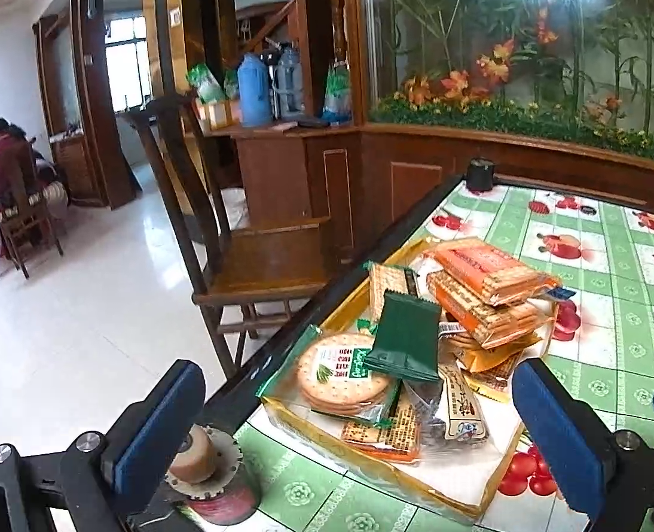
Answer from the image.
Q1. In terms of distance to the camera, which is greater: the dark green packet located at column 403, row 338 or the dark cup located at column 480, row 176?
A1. dark cup

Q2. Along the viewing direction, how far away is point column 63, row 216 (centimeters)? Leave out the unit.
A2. 261.6

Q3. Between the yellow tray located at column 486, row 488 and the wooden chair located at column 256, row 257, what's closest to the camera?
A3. yellow tray

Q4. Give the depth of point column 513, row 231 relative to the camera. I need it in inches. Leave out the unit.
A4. 21.4

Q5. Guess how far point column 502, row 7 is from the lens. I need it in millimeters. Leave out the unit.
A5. 1010

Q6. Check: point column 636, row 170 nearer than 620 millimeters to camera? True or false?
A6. False.

